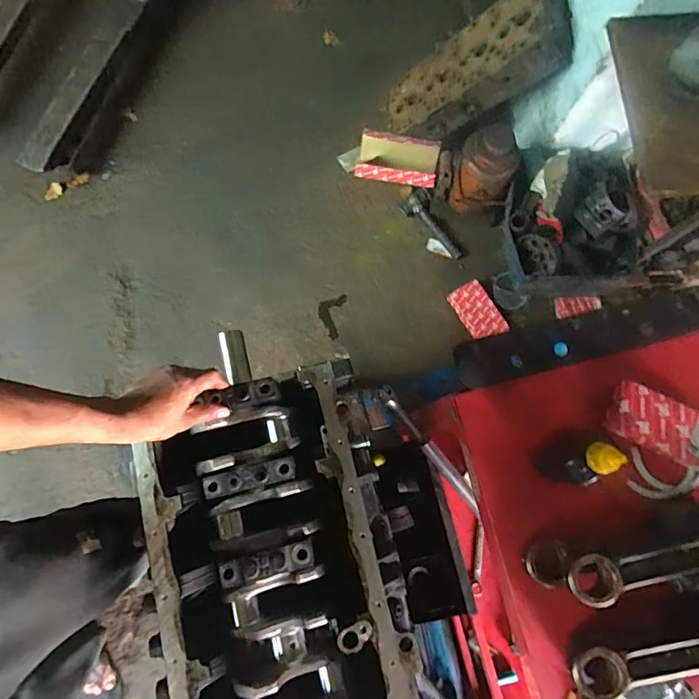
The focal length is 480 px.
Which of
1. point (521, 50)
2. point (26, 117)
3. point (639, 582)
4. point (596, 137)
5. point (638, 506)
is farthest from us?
point (26, 117)

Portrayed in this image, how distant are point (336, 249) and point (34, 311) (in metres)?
0.91

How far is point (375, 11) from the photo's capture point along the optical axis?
1.56 metres

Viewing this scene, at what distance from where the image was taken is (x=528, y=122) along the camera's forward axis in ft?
4.30

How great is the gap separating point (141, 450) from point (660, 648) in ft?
2.01

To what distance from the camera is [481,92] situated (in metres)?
1.16

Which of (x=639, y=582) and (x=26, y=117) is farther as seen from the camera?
(x=26, y=117)

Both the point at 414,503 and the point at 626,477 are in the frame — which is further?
the point at 414,503

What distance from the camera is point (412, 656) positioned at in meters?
0.57

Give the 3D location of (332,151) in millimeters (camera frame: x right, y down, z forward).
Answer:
(-51, -619, 1479)

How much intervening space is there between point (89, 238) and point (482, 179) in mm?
1159

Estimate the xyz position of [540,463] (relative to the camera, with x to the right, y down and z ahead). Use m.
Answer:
(0.222, 0.132, 0.550)

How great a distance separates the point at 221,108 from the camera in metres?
1.51

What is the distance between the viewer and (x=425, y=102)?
1.28m

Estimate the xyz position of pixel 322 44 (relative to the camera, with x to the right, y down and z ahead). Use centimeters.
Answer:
(-8.5, -96.5, 149.4)

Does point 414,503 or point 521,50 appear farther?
point 521,50

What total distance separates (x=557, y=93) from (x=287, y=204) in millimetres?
793

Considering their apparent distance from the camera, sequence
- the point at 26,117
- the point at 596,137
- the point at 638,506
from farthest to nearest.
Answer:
the point at 26,117
the point at 596,137
the point at 638,506

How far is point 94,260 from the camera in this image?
143.1 centimetres

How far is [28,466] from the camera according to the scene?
1263 mm

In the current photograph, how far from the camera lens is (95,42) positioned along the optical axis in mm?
1431

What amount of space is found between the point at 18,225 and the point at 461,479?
4.862ft

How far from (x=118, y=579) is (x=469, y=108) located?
1260mm
